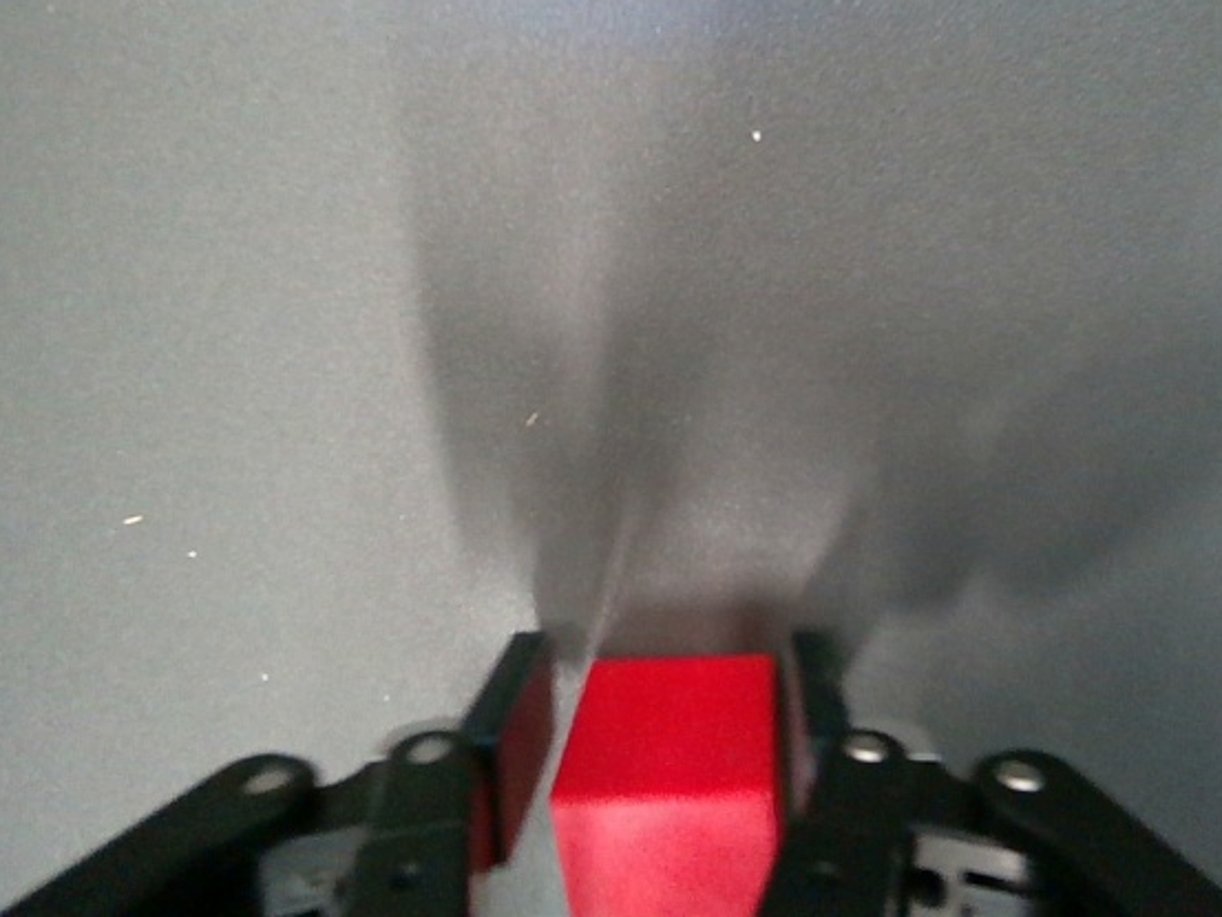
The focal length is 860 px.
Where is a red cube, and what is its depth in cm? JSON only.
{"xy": [668, 785], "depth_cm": 12.9}
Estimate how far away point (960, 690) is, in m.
0.16
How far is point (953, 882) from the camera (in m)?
0.10
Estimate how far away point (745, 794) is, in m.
0.13
